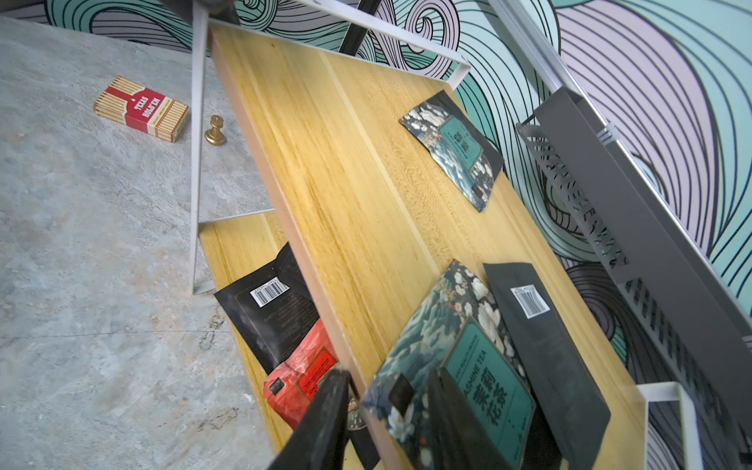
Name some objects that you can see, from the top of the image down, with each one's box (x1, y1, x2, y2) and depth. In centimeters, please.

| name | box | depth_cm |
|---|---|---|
| red packet | [94, 76, 189, 142] | 38.4 |
| brass chess pawn | [204, 115, 226, 146] | 43.6 |
| black packet | [215, 260, 319, 374] | 23.6 |
| black packet | [484, 263, 610, 470] | 13.0 |
| red packet | [264, 319, 338, 429] | 21.6 |

